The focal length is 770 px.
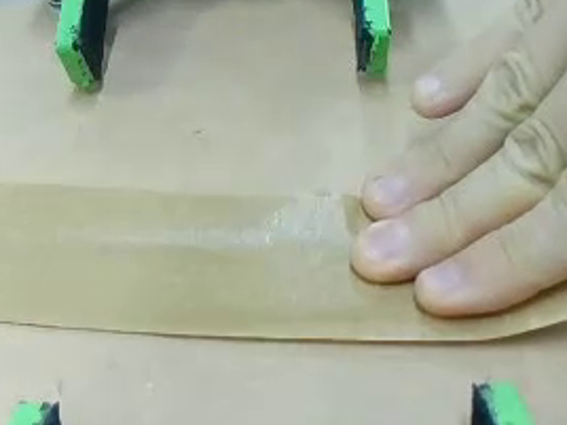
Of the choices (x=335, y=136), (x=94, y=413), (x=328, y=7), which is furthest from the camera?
(x=328, y=7)

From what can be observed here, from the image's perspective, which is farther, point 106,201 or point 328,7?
point 328,7

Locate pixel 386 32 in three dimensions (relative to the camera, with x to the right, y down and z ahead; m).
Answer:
(0.030, -0.052, 0.218)

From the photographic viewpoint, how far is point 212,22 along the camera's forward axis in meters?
0.260

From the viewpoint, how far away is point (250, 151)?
0.674 feet

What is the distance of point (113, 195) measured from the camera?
19.3cm

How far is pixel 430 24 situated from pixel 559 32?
0.296ft

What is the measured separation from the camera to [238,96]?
23.0 centimetres

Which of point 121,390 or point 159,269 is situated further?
point 159,269

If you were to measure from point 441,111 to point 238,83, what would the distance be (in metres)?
0.066

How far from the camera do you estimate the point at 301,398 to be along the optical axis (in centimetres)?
15.4

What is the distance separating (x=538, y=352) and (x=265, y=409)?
0.213ft

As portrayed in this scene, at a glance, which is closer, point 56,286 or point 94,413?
point 94,413

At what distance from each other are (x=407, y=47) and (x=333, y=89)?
0.110 feet

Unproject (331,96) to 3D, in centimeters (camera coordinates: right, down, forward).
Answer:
(1.5, -3.5, 23.2)

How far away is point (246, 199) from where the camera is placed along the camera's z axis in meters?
0.196

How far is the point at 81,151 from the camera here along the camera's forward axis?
209 mm

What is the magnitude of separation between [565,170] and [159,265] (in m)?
0.097

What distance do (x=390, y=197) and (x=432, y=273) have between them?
0.026m

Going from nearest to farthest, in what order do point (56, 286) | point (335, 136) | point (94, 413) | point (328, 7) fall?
point (94, 413) → point (56, 286) → point (335, 136) → point (328, 7)

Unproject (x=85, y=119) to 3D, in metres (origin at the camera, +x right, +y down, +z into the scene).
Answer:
(-0.059, -0.028, 0.224)

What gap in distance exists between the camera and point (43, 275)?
176 millimetres

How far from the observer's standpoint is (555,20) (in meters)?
0.171
